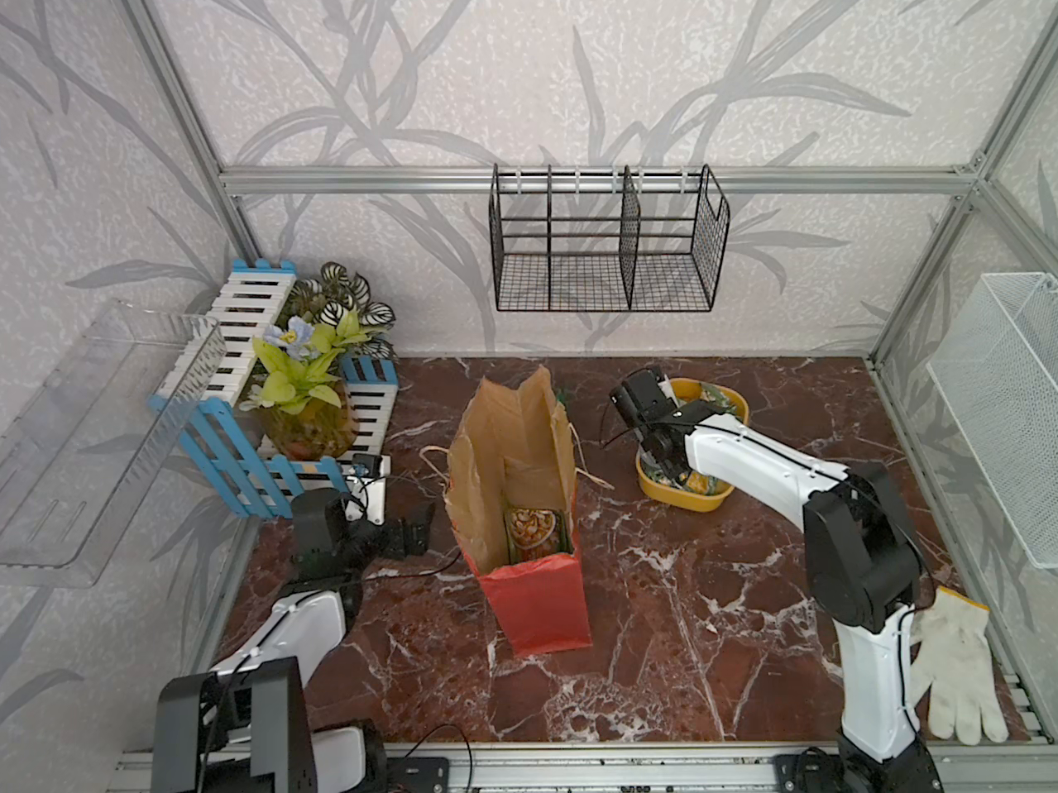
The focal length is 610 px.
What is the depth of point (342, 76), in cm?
86.8
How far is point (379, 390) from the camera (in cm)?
114.7
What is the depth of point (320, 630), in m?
0.59
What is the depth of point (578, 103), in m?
0.90
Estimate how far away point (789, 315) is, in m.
1.22
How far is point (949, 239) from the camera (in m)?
1.03
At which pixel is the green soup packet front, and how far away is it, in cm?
(534, 532), 95.9 cm
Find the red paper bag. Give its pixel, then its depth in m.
(515, 479), 1.021 m
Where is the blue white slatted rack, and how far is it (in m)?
(201, 406), 0.793 m
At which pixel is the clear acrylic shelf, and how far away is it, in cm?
(56, 494), 68.5 cm
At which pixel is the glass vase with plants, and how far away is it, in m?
(329, 312), 0.900 m
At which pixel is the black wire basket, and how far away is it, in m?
(561, 240), 1.081 m
